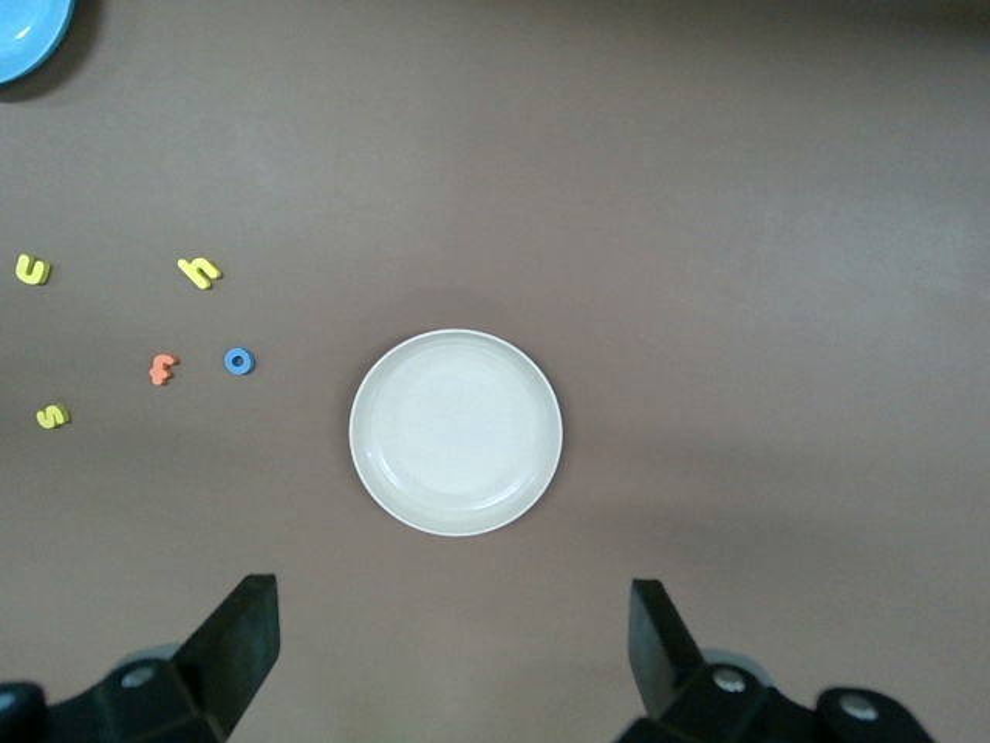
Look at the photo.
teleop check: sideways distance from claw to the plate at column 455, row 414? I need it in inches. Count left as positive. +1.1
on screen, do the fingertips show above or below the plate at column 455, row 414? below
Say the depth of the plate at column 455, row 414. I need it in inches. 22.6
